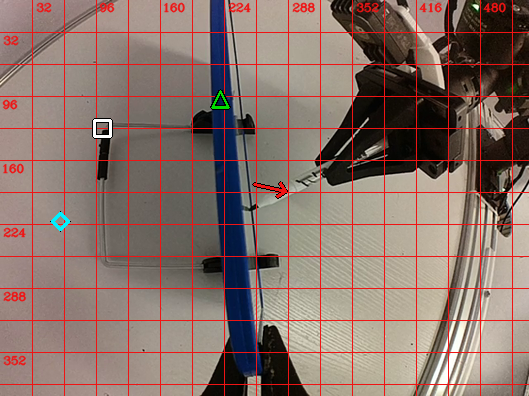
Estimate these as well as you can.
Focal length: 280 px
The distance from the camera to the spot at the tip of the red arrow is 200 mm.
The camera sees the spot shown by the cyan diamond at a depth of 240 mm.
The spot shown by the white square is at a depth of 287 mm.
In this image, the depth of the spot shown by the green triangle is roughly 70 mm.
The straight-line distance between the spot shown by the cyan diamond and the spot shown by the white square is 117 mm.
